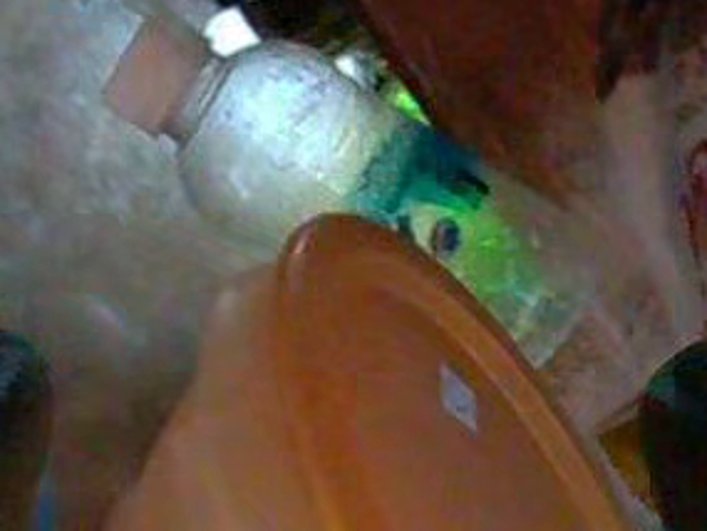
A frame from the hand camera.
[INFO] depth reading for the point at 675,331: 31.7 cm
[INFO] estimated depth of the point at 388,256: 20.8 cm
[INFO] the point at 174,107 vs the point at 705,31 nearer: the point at 174,107
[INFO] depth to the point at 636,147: 30.7 cm
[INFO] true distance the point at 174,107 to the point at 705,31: 16.8 cm
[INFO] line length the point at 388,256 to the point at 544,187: 11.9 cm
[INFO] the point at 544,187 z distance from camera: 31.4 cm
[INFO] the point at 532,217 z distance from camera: 29.3 cm
